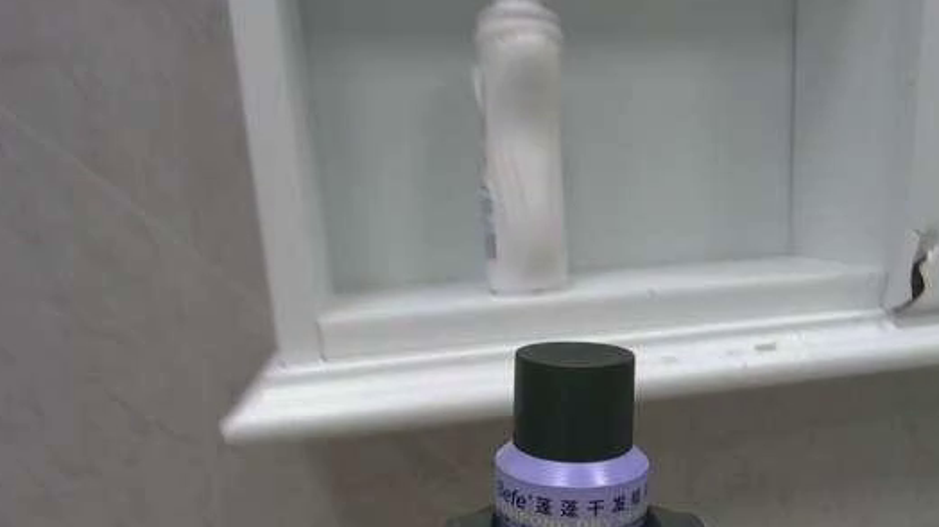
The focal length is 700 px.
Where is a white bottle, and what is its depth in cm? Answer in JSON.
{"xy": [520, 126], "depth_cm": 29.8}
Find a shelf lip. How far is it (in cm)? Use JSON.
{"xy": [674, 354], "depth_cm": 29.8}
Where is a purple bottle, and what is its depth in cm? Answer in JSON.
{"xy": [574, 504], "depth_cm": 17.7}
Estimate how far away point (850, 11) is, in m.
0.339
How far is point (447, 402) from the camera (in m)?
0.274
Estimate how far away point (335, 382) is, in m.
0.277
